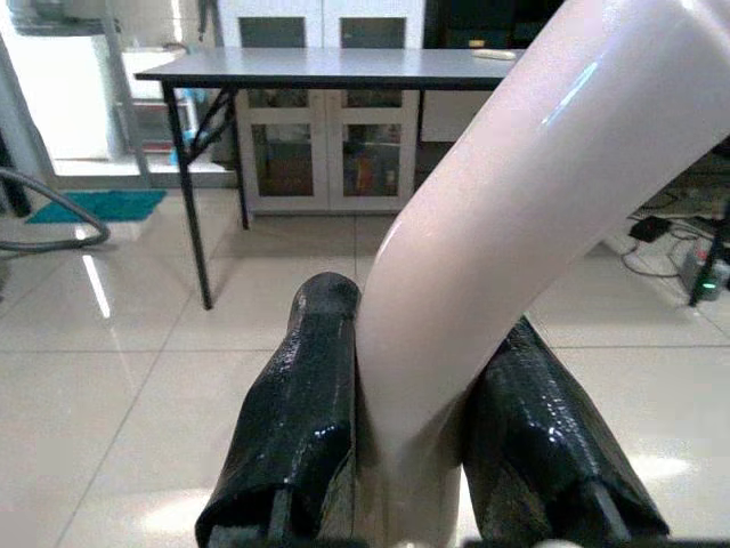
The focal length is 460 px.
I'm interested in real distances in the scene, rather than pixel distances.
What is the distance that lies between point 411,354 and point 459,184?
23 mm

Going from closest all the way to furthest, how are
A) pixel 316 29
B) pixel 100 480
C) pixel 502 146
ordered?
pixel 502 146
pixel 100 480
pixel 316 29

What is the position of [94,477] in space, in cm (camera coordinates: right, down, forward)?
(-52.1, 40.4, 88.5)

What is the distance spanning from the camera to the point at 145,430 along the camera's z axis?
0.968m

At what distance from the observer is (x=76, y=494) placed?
859 mm

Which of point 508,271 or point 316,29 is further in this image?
point 316,29

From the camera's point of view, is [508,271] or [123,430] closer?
[508,271]

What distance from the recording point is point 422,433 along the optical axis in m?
0.067

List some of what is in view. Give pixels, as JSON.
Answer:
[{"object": "dark-legged table", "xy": [332, 70]}]

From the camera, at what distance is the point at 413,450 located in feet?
0.224

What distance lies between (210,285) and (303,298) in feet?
4.676

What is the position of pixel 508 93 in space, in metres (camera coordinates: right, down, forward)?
(0.019, -0.023, 0.062)

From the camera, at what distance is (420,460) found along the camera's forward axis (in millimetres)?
70

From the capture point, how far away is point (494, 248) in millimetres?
58

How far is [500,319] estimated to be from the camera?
6.1cm

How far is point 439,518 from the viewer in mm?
83
